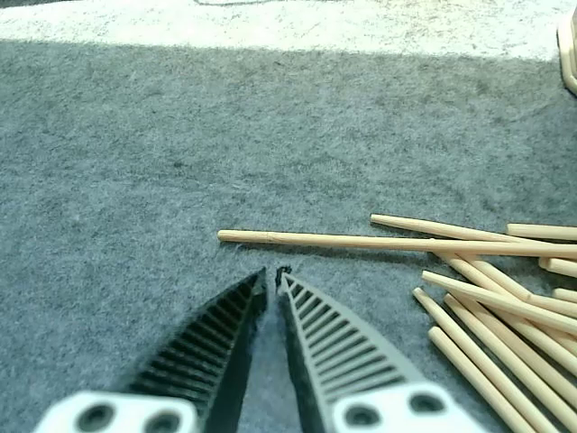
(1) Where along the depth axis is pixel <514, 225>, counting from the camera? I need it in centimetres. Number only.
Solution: 17.9
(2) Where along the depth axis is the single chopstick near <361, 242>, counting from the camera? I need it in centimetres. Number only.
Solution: 18.5
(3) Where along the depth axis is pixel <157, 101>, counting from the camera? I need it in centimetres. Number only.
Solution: 26.1
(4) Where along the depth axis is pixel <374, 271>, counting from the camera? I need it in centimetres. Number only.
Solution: 18.4
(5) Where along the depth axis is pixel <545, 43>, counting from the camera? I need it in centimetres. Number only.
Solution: 23.5
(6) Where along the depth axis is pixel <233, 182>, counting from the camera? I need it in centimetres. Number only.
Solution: 22.0
